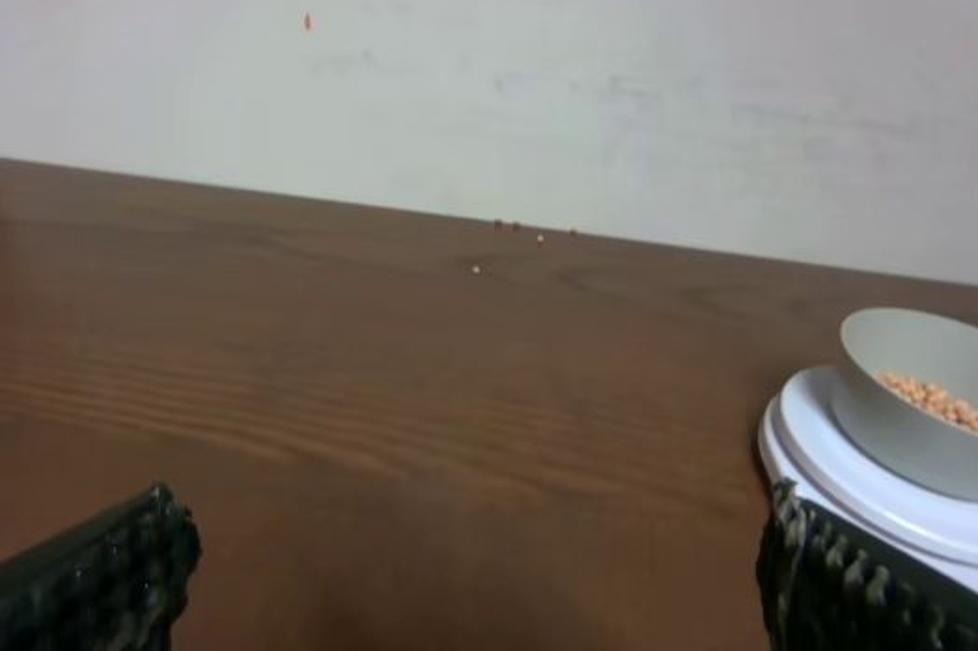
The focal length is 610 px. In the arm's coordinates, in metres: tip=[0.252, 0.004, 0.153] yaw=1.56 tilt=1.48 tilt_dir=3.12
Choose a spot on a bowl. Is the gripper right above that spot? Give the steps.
Bowl: pixel (936, 454)
Spot straight below the gripper: below the picture
Offset right in the picture ≈ 0.220 m
Offset up in the picture ≈ 0.139 m
Picture right, in the arm's axes = (cos(yaw), sin(yaw)) = (cos(1.56), sin(1.56)) = (0.011, 1.000)
Picture up, in the arm's axes = (-sin(yaw), cos(yaw)) = (-1.000, 0.011)
Move = offset right * picture right + offset up * picture up = 0.220 * (0.011, 1.000) + 0.139 * (-1.000, 0.011) = (-0.137, 0.222) m
Target = tip + move = (0.252, 0.004) + (-0.137, 0.222) = (0.115, 0.226) m
Length of the move = sqrt((-0.137)^2 + 0.222^2) = 0.261 m
Lined up (within 0.02 m)? 0.261 >= 0.02, so no
